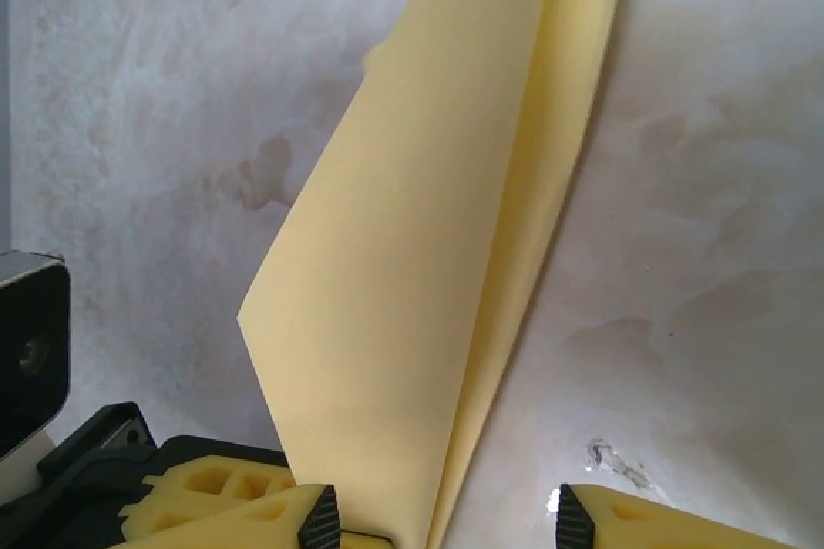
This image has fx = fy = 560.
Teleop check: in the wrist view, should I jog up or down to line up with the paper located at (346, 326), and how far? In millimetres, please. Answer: Up by 17 mm.
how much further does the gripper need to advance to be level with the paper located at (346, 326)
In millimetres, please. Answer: 35 mm.
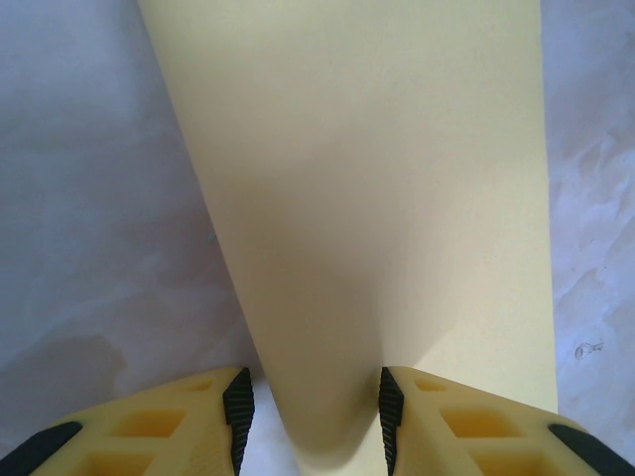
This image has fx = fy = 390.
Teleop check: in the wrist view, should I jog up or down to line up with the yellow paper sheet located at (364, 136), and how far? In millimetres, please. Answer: Up by 55 mm.
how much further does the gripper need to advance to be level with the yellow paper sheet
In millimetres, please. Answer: 19 mm.
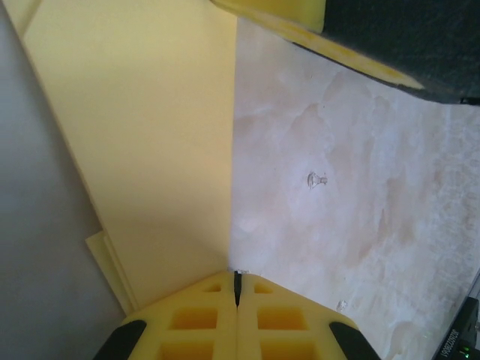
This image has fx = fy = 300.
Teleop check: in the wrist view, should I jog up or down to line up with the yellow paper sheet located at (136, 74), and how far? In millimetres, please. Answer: Up by 65 mm.
